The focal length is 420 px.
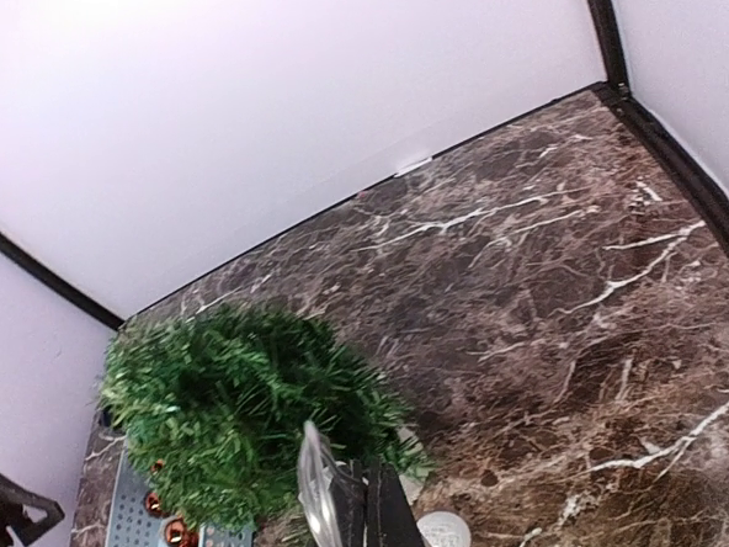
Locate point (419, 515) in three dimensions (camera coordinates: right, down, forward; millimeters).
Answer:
(50, 223, 343)

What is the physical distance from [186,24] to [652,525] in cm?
75.3

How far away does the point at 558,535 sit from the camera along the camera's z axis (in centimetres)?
27.0

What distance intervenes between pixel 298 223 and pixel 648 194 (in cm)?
56.7

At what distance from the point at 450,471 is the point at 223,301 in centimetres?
50.4

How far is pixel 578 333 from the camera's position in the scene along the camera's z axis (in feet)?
1.19

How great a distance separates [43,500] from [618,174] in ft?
2.10

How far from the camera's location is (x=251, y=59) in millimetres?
529

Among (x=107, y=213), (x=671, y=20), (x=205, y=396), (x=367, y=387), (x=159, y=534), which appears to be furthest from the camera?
(x=107, y=213)

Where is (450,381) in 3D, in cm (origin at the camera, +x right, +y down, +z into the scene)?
(8.6, 10.8, 40.9)

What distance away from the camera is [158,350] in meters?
0.20

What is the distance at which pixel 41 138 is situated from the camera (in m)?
0.57

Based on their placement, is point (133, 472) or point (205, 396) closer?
point (205, 396)

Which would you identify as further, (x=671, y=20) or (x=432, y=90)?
(x=432, y=90)

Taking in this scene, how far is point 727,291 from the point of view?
0.953 feet

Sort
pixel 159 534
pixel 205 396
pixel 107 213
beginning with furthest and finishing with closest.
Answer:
pixel 107 213, pixel 159 534, pixel 205 396

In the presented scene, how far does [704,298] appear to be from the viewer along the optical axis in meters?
0.30

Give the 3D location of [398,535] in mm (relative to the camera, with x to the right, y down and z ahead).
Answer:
(6, 46, 64)

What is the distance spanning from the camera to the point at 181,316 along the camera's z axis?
76.9 centimetres

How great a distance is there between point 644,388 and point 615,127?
348mm

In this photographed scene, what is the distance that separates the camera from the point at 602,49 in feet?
1.66

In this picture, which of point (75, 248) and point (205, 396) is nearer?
point (205, 396)

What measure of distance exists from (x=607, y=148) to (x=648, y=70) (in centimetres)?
15.5
